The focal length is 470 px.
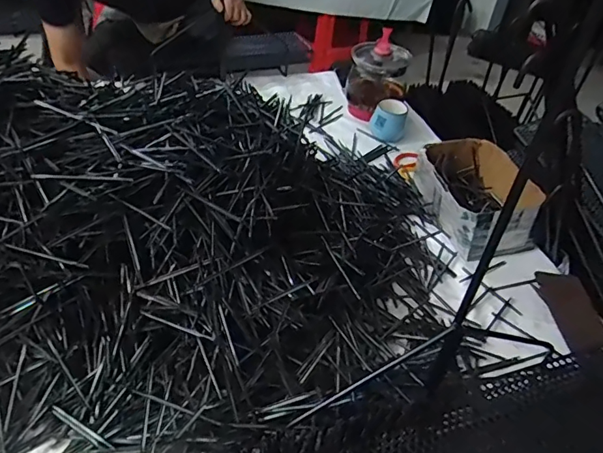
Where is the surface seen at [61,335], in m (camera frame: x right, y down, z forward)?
(-0.354, 0.160, 0.696)

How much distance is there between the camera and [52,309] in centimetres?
69.8

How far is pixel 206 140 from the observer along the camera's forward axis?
0.72 meters

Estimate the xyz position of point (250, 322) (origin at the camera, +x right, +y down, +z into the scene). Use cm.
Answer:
(-7.6, 14.2, 69.9)

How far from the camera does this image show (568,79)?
697mm

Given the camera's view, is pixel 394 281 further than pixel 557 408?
Yes

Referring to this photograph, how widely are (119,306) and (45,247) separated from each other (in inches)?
5.28

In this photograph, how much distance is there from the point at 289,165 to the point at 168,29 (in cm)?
109.7

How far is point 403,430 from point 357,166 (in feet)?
2.28

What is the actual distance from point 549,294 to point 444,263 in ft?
0.65

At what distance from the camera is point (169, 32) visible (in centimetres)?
164.3

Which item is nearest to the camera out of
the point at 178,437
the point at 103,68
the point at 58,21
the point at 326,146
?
the point at 178,437

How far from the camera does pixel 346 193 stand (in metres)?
0.98

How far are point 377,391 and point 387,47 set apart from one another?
3.183 feet

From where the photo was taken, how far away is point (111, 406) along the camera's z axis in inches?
25.67

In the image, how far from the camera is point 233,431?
2.124 feet

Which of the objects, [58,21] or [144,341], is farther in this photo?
[58,21]

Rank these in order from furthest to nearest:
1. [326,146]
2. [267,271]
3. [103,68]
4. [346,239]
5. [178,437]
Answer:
1. [103,68]
2. [326,146]
3. [346,239]
4. [267,271]
5. [178,437]

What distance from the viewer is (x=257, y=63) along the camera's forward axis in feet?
5.27

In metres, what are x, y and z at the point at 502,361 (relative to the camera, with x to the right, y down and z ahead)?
(0.336, 0.225, 0.788)

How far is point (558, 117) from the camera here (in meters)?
0.77

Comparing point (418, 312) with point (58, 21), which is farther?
point (58, 21)

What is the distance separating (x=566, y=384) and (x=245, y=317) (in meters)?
0.48
